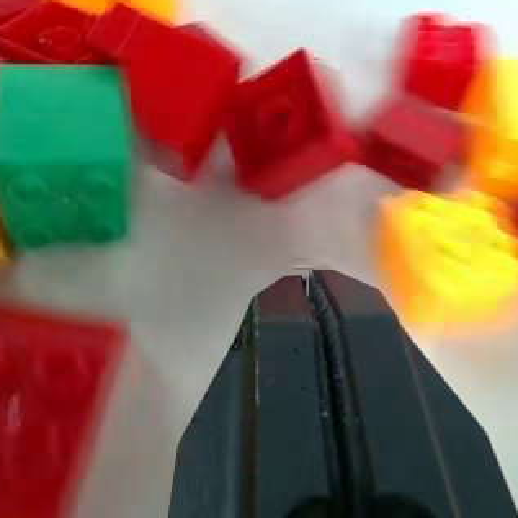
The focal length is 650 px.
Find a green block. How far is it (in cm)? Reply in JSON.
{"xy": [61, 129], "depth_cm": 15.7}
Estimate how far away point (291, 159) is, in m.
0.182
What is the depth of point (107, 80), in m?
0.171
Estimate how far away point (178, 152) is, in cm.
17.4
